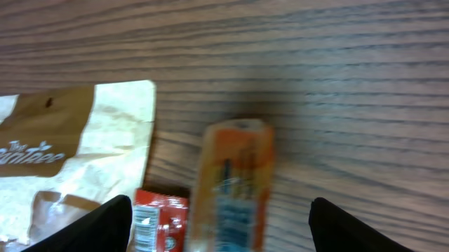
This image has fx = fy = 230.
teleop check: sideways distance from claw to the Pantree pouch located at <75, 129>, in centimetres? 9.4 cm left
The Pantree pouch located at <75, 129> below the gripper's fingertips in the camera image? no
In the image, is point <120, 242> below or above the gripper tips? below
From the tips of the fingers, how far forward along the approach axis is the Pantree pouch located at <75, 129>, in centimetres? approximately 5.8 cm
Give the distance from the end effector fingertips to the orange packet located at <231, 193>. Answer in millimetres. approximately 15 mm
